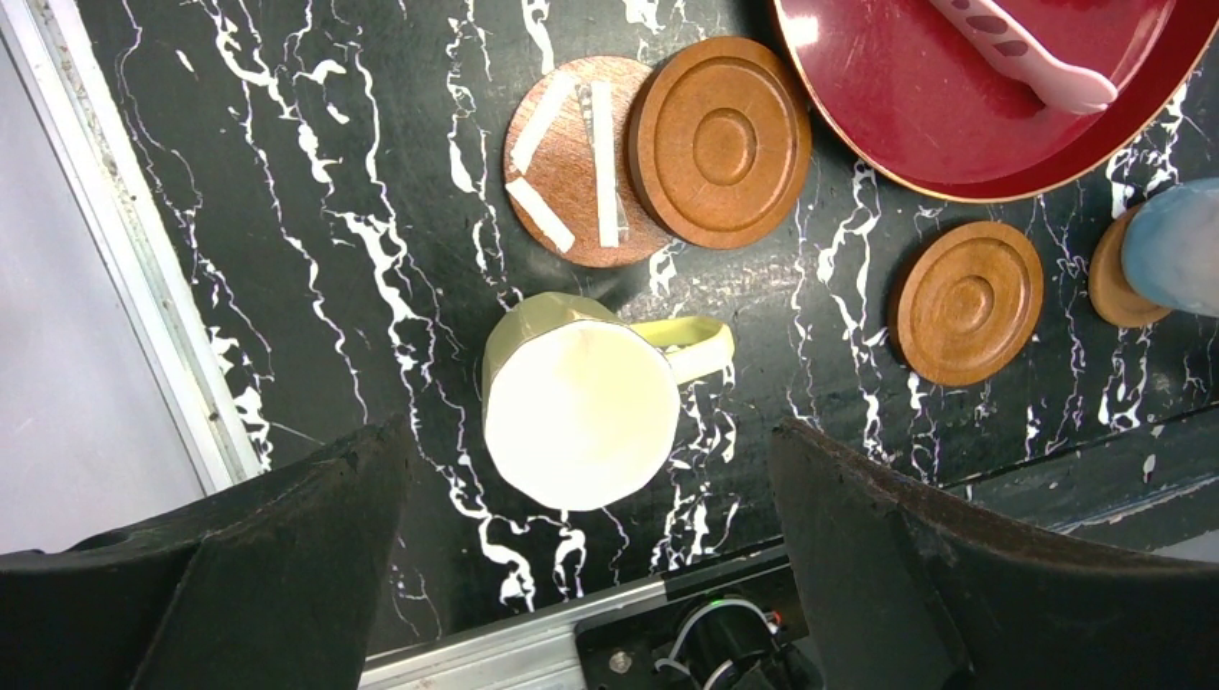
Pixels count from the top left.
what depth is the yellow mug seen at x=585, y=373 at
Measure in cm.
Approximately 25.3 cm.
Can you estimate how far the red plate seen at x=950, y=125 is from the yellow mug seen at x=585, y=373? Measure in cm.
~28.8 cm
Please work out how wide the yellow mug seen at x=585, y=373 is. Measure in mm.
My estimate is 83 mm.
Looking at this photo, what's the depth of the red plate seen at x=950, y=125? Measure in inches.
The depth is 14.7 in.
